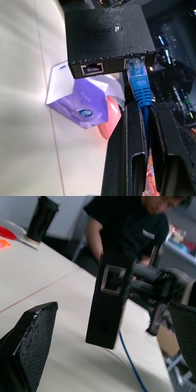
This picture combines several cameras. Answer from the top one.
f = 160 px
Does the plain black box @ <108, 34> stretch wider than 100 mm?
no
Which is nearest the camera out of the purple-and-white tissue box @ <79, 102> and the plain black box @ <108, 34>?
the plain black box
